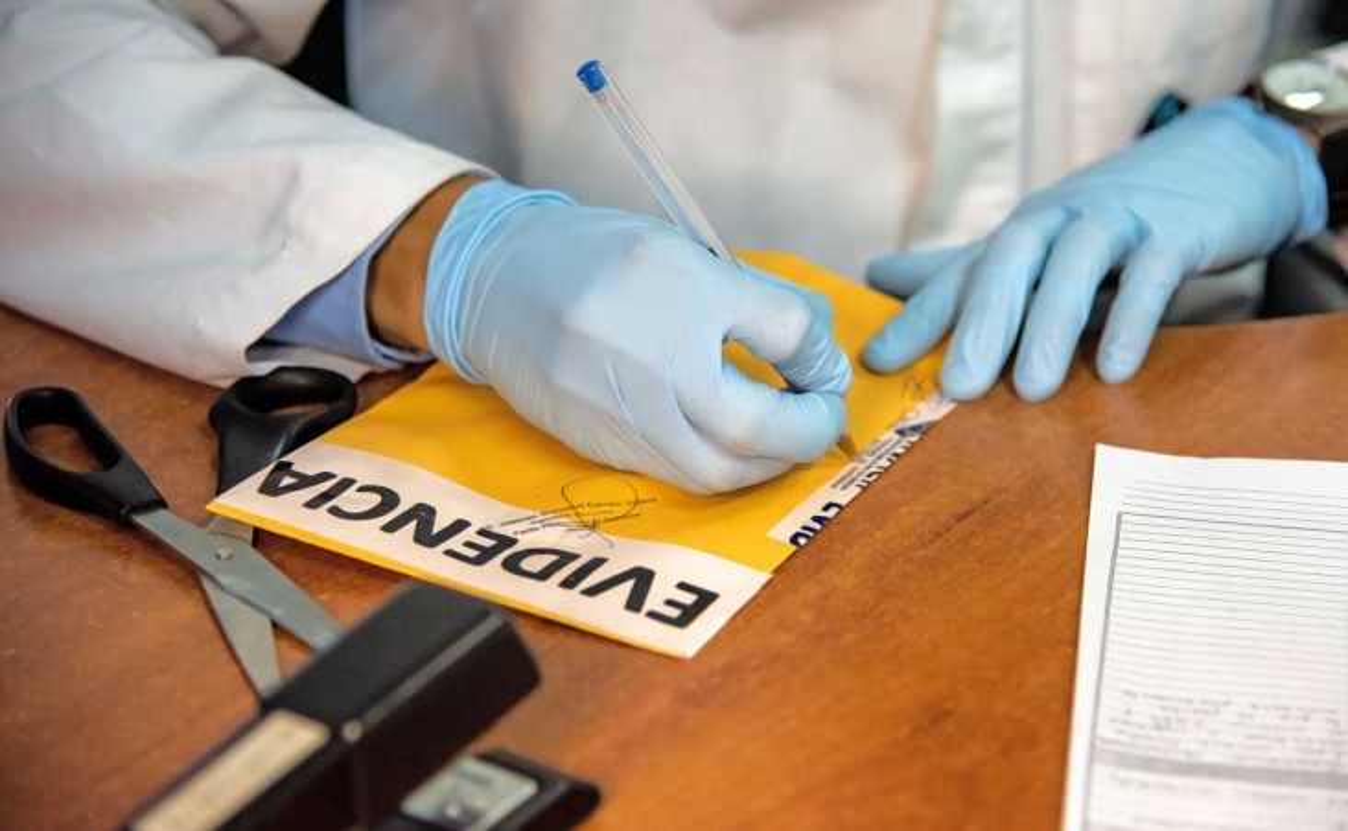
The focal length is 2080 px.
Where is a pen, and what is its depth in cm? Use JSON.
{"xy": [658, 172], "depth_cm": 59.9}
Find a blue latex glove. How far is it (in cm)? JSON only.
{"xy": [1091, 233], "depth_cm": 67.0}
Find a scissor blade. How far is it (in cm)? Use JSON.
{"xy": [245, 575], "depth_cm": 56.2}
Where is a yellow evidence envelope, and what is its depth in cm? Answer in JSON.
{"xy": [581, 509], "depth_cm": 59.9}
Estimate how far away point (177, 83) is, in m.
0.691
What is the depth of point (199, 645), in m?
0.552
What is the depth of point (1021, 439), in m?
0.624
